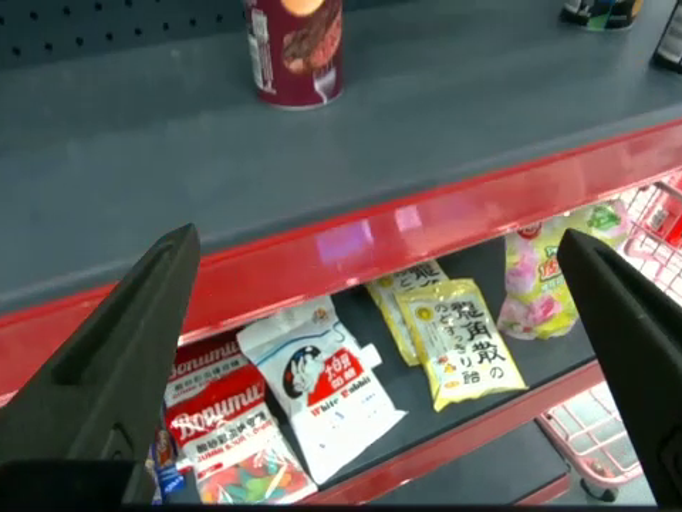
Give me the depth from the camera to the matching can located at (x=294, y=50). Its depth is about 12.1in.
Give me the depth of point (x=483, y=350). Its depth is about 25.5in.
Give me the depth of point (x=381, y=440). Its depth is about 23.0in.
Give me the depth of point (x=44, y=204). Its depth is about 10.5in.
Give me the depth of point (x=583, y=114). Its depth is about 12.5in.
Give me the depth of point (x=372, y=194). Its depth is about 10.2in.
